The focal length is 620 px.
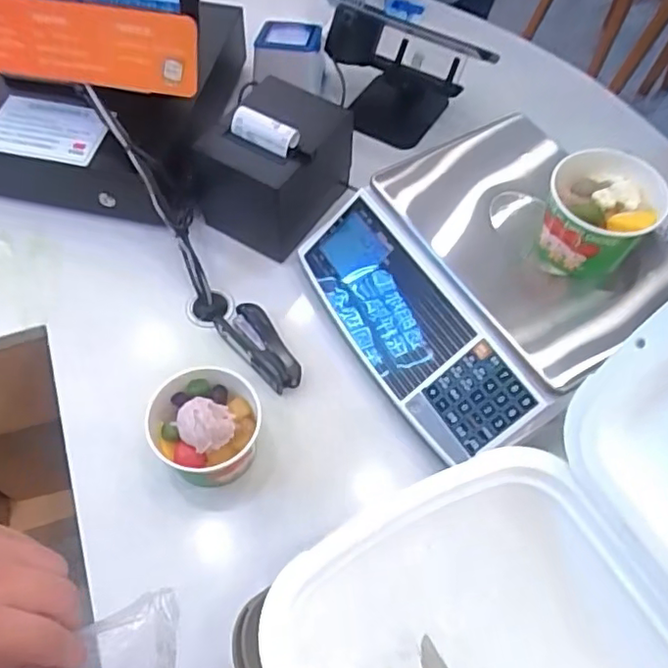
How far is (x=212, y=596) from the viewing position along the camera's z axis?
0.57m

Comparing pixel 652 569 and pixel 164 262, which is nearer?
pixel 652 569

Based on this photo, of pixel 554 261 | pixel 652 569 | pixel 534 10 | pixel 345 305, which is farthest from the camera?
pixel 534 10

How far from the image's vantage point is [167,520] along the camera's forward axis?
0.60m

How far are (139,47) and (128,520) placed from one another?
47.0cm

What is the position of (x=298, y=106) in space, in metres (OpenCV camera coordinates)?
(-0.041, -0.258, 0.716)

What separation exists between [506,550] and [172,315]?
0.45 m

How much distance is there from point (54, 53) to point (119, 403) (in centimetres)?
36.8

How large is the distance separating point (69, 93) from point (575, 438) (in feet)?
2.21

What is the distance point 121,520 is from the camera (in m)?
0.60

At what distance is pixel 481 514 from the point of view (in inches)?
18.38

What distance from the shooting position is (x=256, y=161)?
2.207ft

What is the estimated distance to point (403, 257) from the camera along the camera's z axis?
0.66 m

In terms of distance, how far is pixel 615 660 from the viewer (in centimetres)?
45.5

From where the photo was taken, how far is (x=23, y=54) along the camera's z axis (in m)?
0.64

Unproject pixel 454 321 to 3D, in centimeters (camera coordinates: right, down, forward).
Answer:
(11.8, -1.2, 61.5)

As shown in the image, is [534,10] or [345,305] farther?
[534,10]

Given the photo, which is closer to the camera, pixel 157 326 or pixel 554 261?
pixel 554 261

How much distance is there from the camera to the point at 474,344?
1.965 ft

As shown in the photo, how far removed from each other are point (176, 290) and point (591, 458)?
1.660 feet

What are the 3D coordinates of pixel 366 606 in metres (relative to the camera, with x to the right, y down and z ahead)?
(0.025, 0.208, 0.464)

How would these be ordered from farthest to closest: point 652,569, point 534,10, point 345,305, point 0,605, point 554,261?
point 534,10 → point 345,305 → point 554,261 → point 652,569 → point 0,605

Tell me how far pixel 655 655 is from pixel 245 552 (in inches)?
13.86
